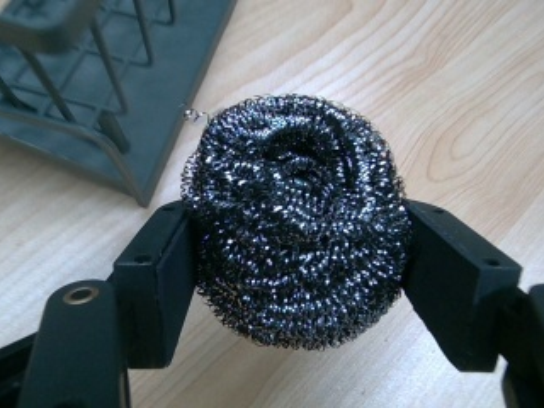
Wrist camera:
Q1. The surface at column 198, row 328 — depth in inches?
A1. 6.3 inches

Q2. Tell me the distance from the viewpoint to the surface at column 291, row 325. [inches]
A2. 3.1 inches

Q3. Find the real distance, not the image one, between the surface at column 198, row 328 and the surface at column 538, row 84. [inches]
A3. 10.1 inches

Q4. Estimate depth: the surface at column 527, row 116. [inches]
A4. 9.1 inches

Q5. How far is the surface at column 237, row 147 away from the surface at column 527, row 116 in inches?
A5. 8.7 inches

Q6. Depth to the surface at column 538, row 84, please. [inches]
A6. 9.5 inches

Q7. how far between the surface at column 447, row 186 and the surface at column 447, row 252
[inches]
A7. 5.5 inches

